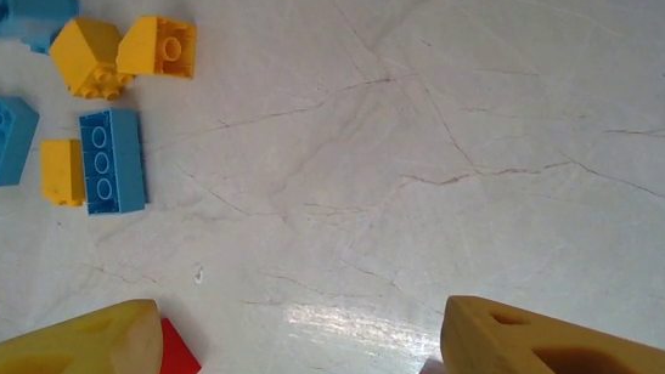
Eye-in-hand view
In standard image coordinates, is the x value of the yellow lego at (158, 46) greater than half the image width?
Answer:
no
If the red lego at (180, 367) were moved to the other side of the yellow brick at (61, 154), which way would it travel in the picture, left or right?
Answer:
left
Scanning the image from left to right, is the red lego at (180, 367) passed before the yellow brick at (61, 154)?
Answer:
no
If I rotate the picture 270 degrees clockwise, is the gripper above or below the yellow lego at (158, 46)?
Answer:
above
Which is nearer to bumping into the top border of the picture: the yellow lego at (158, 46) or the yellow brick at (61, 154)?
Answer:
the yellow lego
